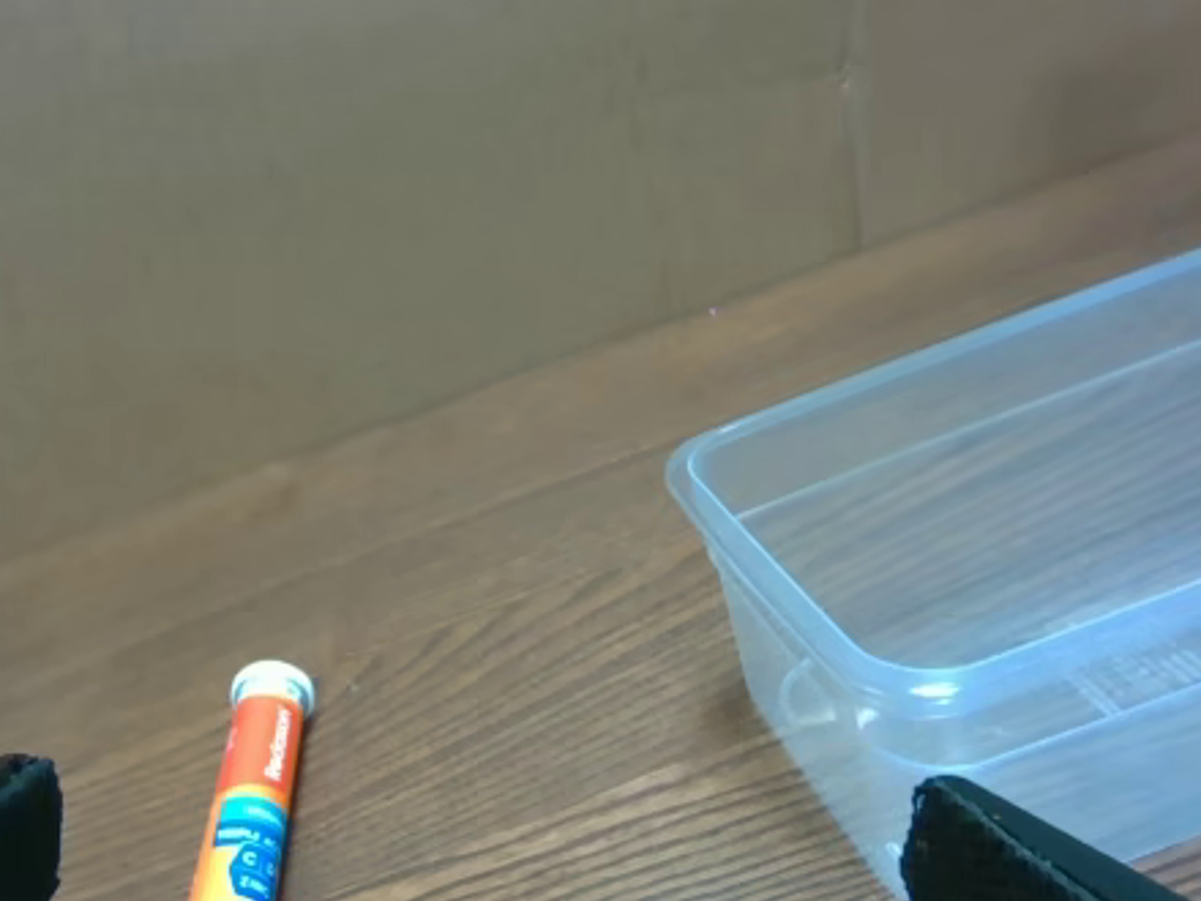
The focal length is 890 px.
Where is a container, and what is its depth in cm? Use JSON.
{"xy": [1027, 528], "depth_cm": 34.2}
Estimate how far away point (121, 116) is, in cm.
50.8
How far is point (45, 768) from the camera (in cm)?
9.4
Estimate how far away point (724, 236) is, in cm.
61.4
